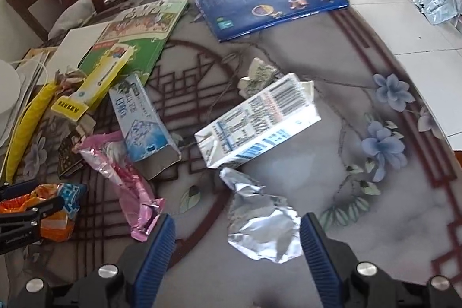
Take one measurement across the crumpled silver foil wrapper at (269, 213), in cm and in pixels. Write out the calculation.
True size ~ 5.9 cm
Edge pixels: (227, 219), (296, 210)
Size in pixels = sqrt((296 - 227)**2 + (219 - 210)**2) = 70 px
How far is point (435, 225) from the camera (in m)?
0.213
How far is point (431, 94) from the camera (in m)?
1.130
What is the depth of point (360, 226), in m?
0.234
